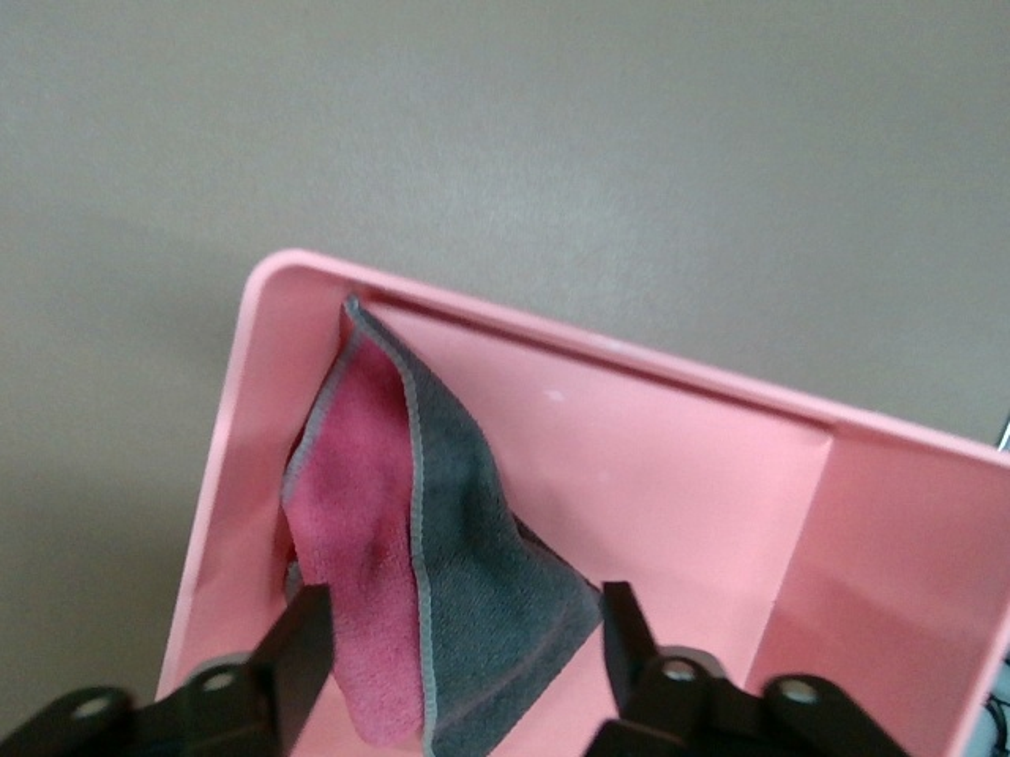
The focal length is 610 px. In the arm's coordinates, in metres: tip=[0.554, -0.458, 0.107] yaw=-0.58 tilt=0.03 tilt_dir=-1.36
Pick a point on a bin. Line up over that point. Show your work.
Bin: at (239, 410)
Spot straight below the gripper: (475, 506)
Offset right in the picture ≈ -0.064 m
Offset up in the picture ≈ 0.050 m
Picture right, in the arm's axes = (cos(yaw), sin(yaw)) = (cos(-0.58), sin(-0.58)) = (0.836, -0.548)
Picture up, in the arm's axes = (-sin(yaw), cos(yaw)) = (0.548, 0.836)
Move = offset right × picture right + offset up × picture up = -0.064 × (0.836, -0.548) + 0.050 × (0.548, 0.836) = (-0.026, 0.077) m
Target = tip + move = (0.554, -0.458) + (-0.026, 0.077) = (0.528, -0.381) m
Distance to move = √((-0.026)² + 0.077²) = 0.081 m
Lined up already (within 0.02 m)? 0.081 ≥ 0.02, so no
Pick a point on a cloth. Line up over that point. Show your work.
Cloth: at (428, 538)
Spot straight below the gripper: (475, 506)
Offset right in the picture ≈ -0.018 m
Offset up in the picture ≈ -0.009 m
Picture right, in the arm's axes = (cos(yaw), sin(yaw)) = (cos(-0.58), sin(-0.58)) = (0.836, -0.548)
Picture up, in the arm's axes = (-sin(yaw), cos(yaw)) = (0.548, 0.836)
Move = offset right × picture right + offset up × picture up = -0.018 × (0.836, -0.548) + (-0.009) × (0.548, 0.836) = (-0.020, 0.002) m
Target = tip + move = (0.554, -0.458) + (-0.020, 0.002) = (0.534, -0.456) m
Distance to move = √((-0.020)² + 0.002²) = 0.02010 m
Lined up already (within 0.02 m)? 0.02010 ≥ 0.02, so no
